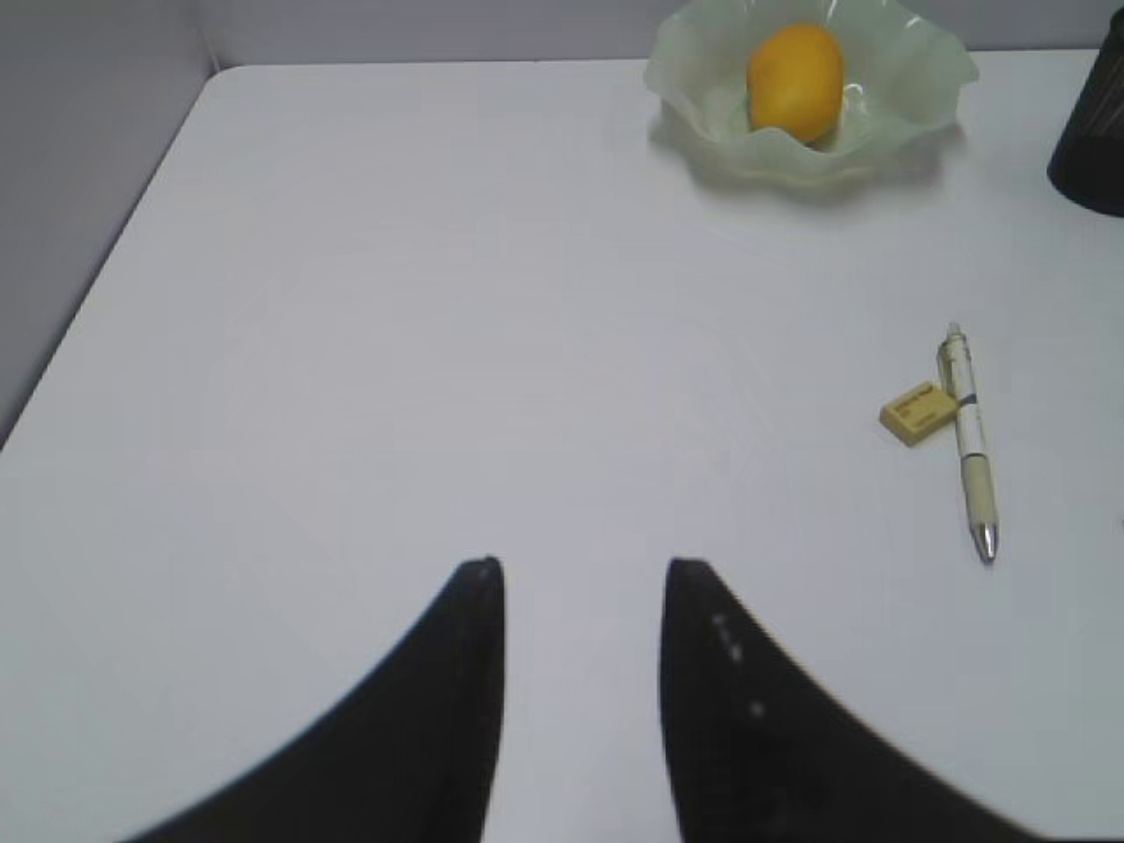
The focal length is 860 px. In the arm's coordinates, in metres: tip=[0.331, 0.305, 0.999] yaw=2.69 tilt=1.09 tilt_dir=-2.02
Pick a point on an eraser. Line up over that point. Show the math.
Eraser: at (922, 411)
Where the gripper would land: below the picture
Error right in the picture ~ 0.174 m
Error up in the picture ~ 0.222 m
Picture right, in the arm's axes = (cos(yaw), sin(yaw)) = (cos(2.69), sin(2.69)) = (-0.900, 0.436)
Picture up, in the arm's axes = (-sin(yaw), cos(yaw)) = (-0.436, -0.900)
Move = error right * picture right + error up * picture up = 0.174 * (-0.900, 0.436) + 0.222 * (-0.436, -0.900) = (-0.253, -0.124) m
New position = tip + move = (0.331, 0.305) + (-0.253, -0.124) = (0.078, 0.181) m
Distance to move = sqrt((-0.253)**2 + (-0.124)**2) = 0.282 m
Already lined up (within 0.02 m)? 0.282 >= 0.02, so no
